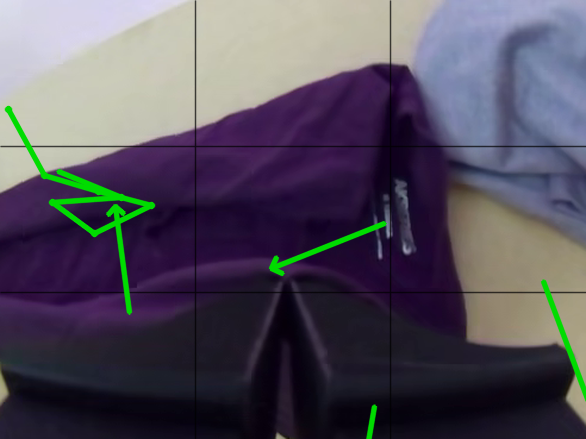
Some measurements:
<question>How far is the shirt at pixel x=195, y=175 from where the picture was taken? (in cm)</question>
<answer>26.9cm</answer>
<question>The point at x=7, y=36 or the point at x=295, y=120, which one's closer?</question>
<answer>The point at x=295, y=120</answer>
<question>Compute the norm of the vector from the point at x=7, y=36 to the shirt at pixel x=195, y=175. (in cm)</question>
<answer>57.0cm</answer>
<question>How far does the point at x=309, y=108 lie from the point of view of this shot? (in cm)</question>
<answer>23.6cm</answer>
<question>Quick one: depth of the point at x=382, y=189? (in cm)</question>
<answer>23.6cm</answer>
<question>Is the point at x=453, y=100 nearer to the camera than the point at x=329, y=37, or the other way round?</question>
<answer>The point at x=453, y=100</answer>
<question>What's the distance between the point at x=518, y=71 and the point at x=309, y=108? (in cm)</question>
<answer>12.6cm</answer>
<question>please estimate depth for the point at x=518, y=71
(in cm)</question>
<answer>19.2cm</answer>
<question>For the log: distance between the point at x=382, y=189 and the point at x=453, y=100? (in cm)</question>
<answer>6.7cm</answer>
